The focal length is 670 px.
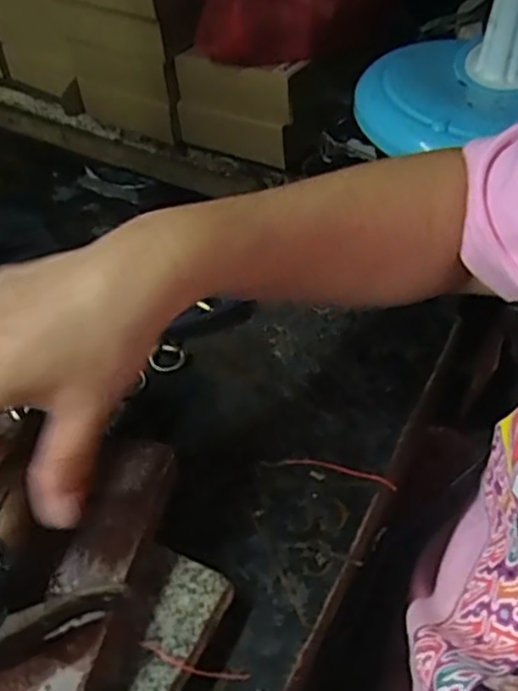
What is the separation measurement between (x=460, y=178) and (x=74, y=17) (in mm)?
850

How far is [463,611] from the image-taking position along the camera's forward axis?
0.35 m

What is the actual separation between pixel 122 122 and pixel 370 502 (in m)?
0.97

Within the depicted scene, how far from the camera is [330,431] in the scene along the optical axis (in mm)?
392

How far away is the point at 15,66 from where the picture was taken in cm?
121.4

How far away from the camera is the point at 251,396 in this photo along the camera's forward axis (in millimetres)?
414

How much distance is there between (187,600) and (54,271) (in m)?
0.16

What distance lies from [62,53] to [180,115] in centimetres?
23.2

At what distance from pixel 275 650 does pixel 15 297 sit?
198mm

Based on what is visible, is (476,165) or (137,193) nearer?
(476,165)

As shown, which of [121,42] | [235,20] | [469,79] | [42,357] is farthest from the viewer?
[121,42]

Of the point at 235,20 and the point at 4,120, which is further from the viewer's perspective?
the point at 4,120

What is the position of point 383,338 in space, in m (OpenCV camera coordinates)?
(0.083, -0.005, 0.440)

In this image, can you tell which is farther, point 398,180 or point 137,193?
point 137,193

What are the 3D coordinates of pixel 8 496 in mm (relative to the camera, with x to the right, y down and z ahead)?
(-109, 65, 300)

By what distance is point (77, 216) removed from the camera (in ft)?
1.75

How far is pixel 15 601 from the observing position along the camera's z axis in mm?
279

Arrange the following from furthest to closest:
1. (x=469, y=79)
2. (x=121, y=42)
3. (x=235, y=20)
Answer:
(x=121, y=42)
(x=235, y=20)
(x=469, y=79)

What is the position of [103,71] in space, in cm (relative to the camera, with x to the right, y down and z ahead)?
(-24.9, -43.7, 106.4)

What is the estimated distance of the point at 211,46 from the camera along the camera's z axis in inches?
36.43

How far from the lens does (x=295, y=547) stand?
0.35 meters

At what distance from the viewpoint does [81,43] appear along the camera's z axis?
3.365 ft

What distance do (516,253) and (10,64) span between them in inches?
45.69
